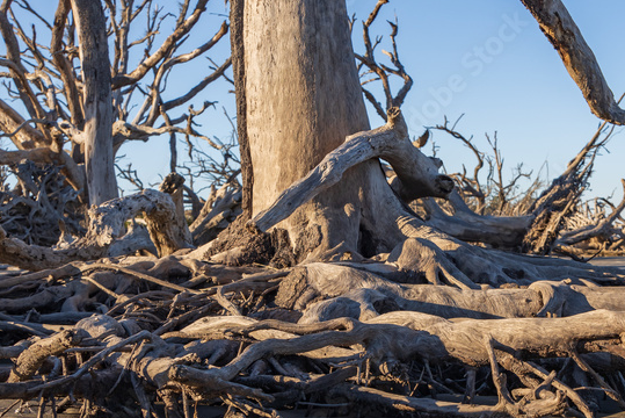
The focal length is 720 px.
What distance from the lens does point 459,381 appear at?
10.8 feet

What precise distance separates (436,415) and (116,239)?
133 inches

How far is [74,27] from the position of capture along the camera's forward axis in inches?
488

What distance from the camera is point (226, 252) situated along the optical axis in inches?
186

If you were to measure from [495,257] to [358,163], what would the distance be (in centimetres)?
110

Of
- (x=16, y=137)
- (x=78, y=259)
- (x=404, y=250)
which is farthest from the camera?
(x=16, y=137)

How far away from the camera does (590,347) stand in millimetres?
2768

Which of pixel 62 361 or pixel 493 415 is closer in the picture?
pixel 493 415

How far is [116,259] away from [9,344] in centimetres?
115

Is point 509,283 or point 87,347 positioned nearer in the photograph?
point 87,347

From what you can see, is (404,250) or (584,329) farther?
(404,250)

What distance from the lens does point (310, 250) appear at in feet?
15.1

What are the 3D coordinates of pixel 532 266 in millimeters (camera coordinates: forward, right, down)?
(4718, 1474, 382)

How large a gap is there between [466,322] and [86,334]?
1.59 metres

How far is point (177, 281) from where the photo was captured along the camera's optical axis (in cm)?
499

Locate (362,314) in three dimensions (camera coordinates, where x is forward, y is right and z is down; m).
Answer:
(3.33, 0.23, 0.49)

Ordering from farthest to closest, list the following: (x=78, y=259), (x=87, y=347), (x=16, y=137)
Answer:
(x=16, y=137) > (x=78, y=259) > (x=87, y=347)

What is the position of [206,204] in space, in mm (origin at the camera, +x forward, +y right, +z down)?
(9943, -1398, -40)

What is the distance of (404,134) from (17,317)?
2.78 m

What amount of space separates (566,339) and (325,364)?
1.08 meters

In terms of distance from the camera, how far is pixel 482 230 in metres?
5.54

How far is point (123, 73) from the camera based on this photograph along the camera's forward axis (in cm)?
1591

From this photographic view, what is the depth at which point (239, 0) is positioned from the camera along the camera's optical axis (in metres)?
5.12
